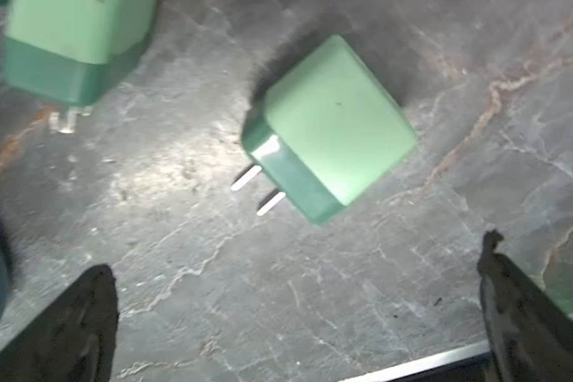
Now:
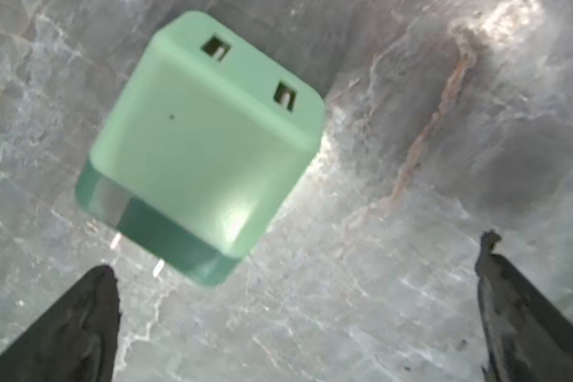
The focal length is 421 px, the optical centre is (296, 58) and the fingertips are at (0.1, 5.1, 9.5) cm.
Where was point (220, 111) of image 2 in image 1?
[370, 109]
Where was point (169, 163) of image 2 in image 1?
[324, 134]
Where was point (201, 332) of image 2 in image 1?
[247, 272]
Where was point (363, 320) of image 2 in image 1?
[376, 275]
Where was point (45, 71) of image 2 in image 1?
[200, 48]
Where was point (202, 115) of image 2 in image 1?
[359, 108]
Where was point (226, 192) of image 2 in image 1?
[353, 163]
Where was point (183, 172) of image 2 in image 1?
[331, 143]
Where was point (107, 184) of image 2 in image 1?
[275, 138]
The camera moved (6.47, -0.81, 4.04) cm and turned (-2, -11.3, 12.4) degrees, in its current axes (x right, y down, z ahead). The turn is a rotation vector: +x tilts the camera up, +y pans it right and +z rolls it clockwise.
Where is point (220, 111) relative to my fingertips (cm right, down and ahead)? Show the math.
Same point in image 1: (370, 109)
Lens distortion: small
With the camera's turn undone = (370, 109) rotated by (2, 11.3, -12.4) degrees = (467, 69)
Shift in x = 467 - 220 = 247 px
Pixels from centre = 467 - 296 = 171 px
Depth = (focal length · move right - pixels from centre · move ahead) / shift = (421 · 6.47 - 171 · 4.04) / 247 = (2723.87 - 690.84) / 247 = 2033.03 / 247 = 8.2 cm
Right of the camera = (x - centre x) · depth / focal length = (220 - 296) · 8.2 / 421 = -1.5 cm
Down from the camera = (y - centre y) · depth / focal length = (111 - 58) · 8.2 / 421 = 1.0 cm
From the fingertips = (right, down, depth) - fingertips = (-1.5, 1.0, 8.2) - (0.1, 5.1, 9.5) = (-1.6, -4.1, -1.3) cm
Between the fingers? no
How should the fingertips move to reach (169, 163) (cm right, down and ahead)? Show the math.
Same point in image 1: (324, 134)
Lens distortion: small
With the camera's turn undone = (324, 134) rotated by (2, 11.3, -12.4) degrees = (423, 104)
Shift in x = 423 - 169 = 254 px
Pixels from centre = 423 - 296 = 127 px
Depth = (focal length · move right - pixels from centre · move ahead) / shift = (421 · 6.47 - 127 · 4.04) / 254 = (2723.87 - 513.08) / 254 = 2210.79 / 254 = 8.7 cm
Right of the camera ≈ -2.6 cm
Down from the camera ≈ 2.0 cm
From the fingertips = (right, down, depth) - fingertips = (-2.6, 2.0, 8.7) - (0.1, 5.1, 9.5) = (-2.7, -3.1, -0.8) cm
Between the fingers? no
